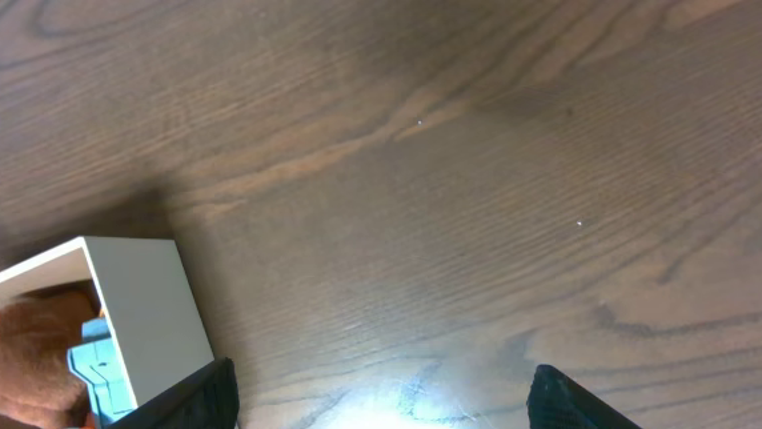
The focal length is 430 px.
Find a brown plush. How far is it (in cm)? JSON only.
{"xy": [21, 384], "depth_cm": 31.0}
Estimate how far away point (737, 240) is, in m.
0.316
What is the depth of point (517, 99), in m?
0.345
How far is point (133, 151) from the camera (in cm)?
39.7
